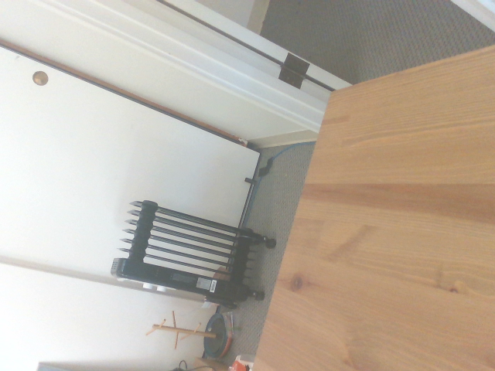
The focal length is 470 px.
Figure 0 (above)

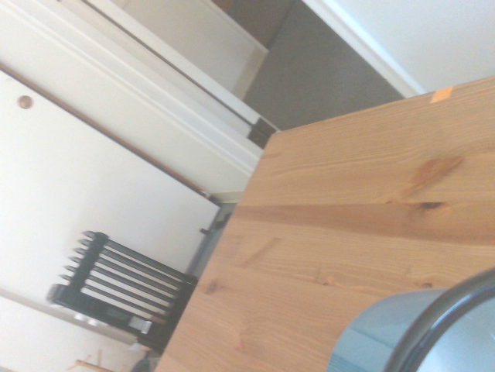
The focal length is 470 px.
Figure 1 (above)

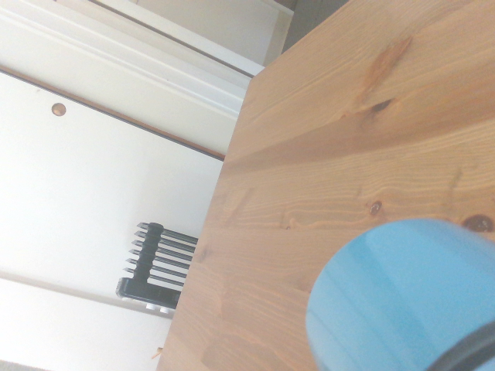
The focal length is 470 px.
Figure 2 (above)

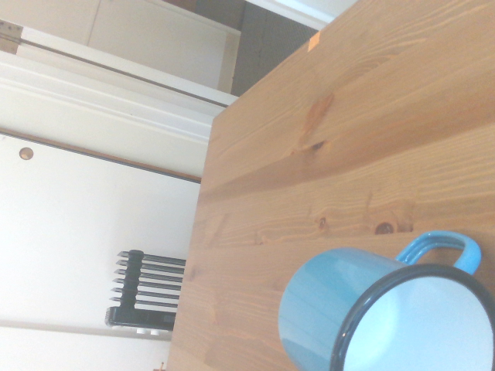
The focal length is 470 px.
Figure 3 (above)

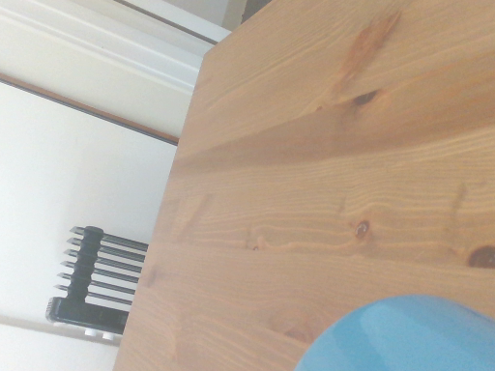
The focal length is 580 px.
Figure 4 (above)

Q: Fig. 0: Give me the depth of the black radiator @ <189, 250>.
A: Roughly 2.06 m.
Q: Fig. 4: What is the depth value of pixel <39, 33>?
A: Roughly 1.58 m.
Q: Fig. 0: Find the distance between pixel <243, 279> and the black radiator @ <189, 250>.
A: Roughly 0.30 m.
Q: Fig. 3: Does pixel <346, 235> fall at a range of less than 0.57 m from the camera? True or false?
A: True.
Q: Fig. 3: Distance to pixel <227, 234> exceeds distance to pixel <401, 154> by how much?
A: Roughly 0.27 m.
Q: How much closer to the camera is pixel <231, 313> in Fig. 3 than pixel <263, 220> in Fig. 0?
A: 1.71 m.
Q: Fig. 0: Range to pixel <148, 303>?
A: Roughly 2.16 m.
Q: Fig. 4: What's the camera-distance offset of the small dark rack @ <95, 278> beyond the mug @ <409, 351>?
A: Roughly 1.80 m.
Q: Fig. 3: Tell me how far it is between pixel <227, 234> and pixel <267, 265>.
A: Roughly 0.13 m.
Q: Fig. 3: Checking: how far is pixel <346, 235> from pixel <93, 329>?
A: Roughly 2.05 m.
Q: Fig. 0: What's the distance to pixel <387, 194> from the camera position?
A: Roughly 0.48 m.
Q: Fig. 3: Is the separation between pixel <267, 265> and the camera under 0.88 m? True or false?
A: True.
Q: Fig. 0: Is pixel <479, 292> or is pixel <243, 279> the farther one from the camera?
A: Pixel <243, 279>.
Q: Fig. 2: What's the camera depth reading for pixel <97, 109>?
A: Roughly 2.17 m.
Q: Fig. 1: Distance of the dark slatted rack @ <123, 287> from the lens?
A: Roughly 2.04 m.
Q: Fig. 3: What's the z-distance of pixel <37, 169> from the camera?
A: Roughly 2.18 m.
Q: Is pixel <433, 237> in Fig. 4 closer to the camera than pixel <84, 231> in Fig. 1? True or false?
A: True.
